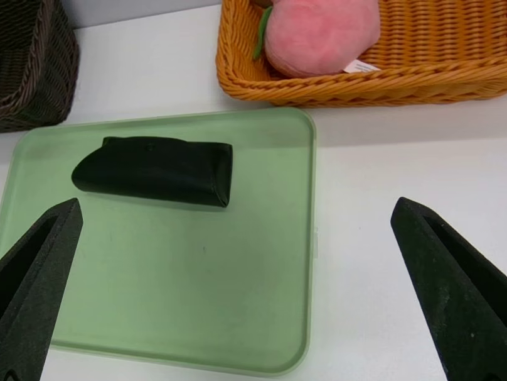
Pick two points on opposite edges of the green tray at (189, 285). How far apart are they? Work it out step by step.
Physical size ≈ 27.3 cm
Edge pixels: (148, 360), (152, 119)
Size in the image = √((152 − 148)² + (360 − 119)²) = 241 px
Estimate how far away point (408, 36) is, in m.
0.411
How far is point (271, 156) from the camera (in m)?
0.429
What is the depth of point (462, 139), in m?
0.377
